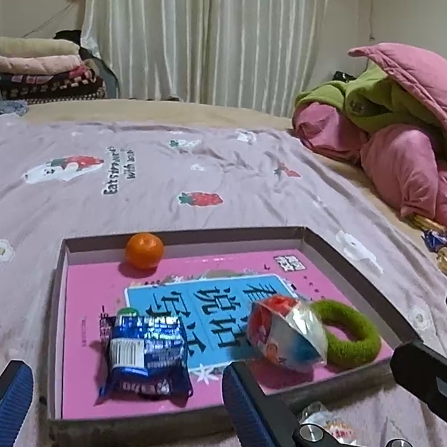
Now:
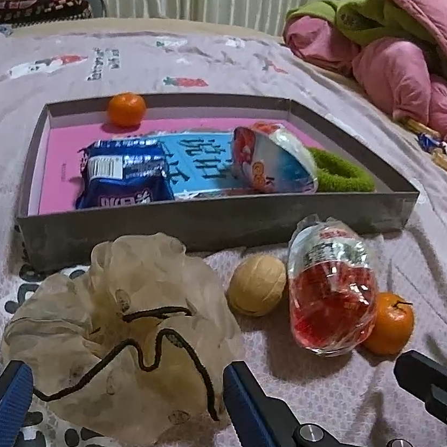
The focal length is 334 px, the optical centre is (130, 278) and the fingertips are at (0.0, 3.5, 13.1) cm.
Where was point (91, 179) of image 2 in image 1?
[114, 366]
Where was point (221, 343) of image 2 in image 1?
out of view
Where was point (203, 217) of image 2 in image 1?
[217, 414]
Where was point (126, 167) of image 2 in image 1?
[148, 353]
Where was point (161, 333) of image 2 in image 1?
out of view
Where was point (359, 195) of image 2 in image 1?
[363, 369]
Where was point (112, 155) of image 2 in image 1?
[134, 338]
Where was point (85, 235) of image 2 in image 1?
[109, 425]
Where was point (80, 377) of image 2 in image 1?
out of view
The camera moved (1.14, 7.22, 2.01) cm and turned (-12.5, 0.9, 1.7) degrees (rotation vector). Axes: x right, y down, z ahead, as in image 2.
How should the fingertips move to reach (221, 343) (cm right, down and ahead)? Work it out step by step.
Match in image 1: out of view, so can't triangulate
Depth ≈ 12.2 cm
Right of the camera = (x − centre x) × depth ÷ focal length = (221 − 130) × 12.2 ÷ 334 = 3.3 cm
Down from the camera = (y − centre y) × depth ÷ focal length = (343 − 278) × 12.2 ÷ 334 = 2.4 cm
Offset = (right, down, depth) − fingertips = (3.3, 2.4, 12.2) − (0.0, 3.5, 13.1) = (3.3, -1.1, -0.9) cm
Would closing now pinch that exact spot? maybe
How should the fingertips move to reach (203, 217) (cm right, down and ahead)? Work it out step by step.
Match in image 1: (217, 414)
Lens distortion: too large to triangulate
Depth ≈ 17.7 cm
Right of the camera = (x − centre x) × depth ÷ focal length = (203 − 130) × 17.7 ÷ 334 = 3.9 cm
Down from the camera = (y − centre y) × depth ÷ focal length = (217 − 278) × 17.7 ÷ 334 = -3.2 cm
Offset = (right, down, depth) − fingertips = (3.9, -3.2, 17.7) − (0.0, 3.5, 13.1) = (3.9, -6.7, 4.6) cm
Would closing now pinch that exact spot? no
